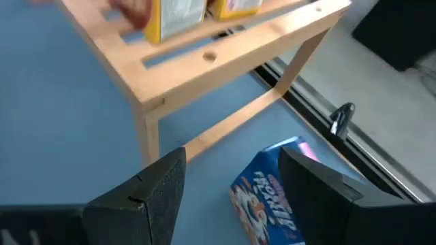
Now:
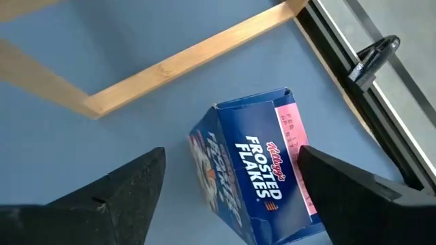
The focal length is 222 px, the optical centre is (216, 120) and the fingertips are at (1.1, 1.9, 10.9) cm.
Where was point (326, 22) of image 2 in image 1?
[304, 98]
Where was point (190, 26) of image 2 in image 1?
[212, 110]
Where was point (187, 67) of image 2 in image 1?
[219, 136]
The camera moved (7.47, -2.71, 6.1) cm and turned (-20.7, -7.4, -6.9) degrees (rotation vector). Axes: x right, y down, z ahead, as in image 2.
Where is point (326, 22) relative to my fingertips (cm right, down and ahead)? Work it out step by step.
In image 1: (304, 98)
Lens distortion: small
With the camera's turn undone = (304, 98) rotated by (20.7, 7.4, 6.9) degrees = (359, 21)
Shift in x = 359 − 326 = 33 px
Pixels from centre = 359 − 216 = 143 px
Depth = (focal length × move right − pixels from centre × move ahead) / shift = (222 × 7.47 − 143 × 6.1) / 33 = (1658.34 − 872.3) / 33 = 786.04 / 33 = 23.8 cm
Right of the camera ≈ 11.9 cm
Down from the camera ≈ -10.8 cm
From the fingertips = (right, down, depth) − fingertips = (11.9, -10.8, 23.8) − (1.1, 1.9, 10.9) = (10.8, -12.7, 12.9) cm
Between the fingers? no
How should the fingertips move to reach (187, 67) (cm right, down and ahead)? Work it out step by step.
In image 1: (219, 136)
Lens distortion: small
With the camera's turn undone = (219, 136) rotated by (20.7, 7.4, 6.9) degrees = (252, 56)
Shift in x = 252 − 187 = 65 px
Pixels from centre = 252 − 216 = 36 px
Depth = (focal length × move right − pixels from centre × move ahead) / shift = (222 × 7.47 − 36 × 6.1) / 65 = (1658.34 − 219.6) / 65 = 1438.74 / 65 = 22.1 cm
Right of the camera = (x − centre x) × depth / focal length = (187 − 216) × 22.1 / 222 = -2.9 cm
Down from the camera = (y − centre y) × depth / focal length = (67 − 120) × 22.1 / 222 = -5.3 cm
From the fingertips = (right, down, depth) − fingertips = (-2.9, -5.3, 22.1) − (1.1, 1.9, 10.9) = (-4.0, -7.2, 11.2) cm
Between the fingers? no
